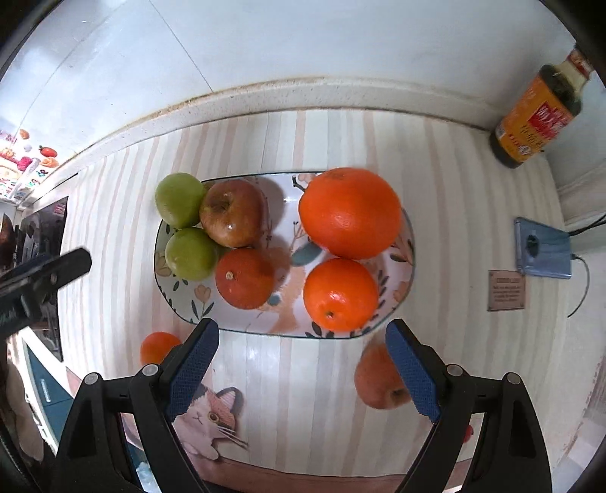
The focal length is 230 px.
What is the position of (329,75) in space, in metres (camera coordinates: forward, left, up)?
(0.212, -0.033, 0.213)

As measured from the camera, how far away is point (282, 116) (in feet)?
0.859

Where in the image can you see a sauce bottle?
(537, 110)

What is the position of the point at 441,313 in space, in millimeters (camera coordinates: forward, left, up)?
(210, -147, -59)

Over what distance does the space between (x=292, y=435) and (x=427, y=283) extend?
22.6cm

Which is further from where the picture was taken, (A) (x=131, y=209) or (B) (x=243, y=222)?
(A) (x=131, y=209)

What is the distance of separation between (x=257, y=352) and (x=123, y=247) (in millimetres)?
251

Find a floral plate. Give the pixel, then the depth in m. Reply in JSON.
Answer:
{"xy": [407, 242], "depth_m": 0.199}

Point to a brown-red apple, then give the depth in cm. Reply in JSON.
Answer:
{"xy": [233, 212], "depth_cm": 18.6}

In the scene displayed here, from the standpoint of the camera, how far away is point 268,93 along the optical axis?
233 mm

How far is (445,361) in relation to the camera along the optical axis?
20.2 cm

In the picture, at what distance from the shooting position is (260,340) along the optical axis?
232mm

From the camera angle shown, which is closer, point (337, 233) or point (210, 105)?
point (337, 233)

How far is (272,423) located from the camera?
8.61 inches

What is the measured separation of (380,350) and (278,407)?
13.1 cm

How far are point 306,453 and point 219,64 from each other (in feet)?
1.525

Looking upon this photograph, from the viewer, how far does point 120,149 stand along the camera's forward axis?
11.98 inches

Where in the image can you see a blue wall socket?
[544,248]

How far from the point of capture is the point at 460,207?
0.718 ft

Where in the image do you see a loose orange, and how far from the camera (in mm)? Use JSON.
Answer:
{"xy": [157, 347], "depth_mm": 203}

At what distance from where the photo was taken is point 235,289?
0.595 ft

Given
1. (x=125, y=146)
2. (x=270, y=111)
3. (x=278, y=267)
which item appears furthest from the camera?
(x=125, y=146)

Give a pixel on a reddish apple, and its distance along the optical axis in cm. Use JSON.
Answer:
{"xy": [378, 383], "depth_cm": 16.0}
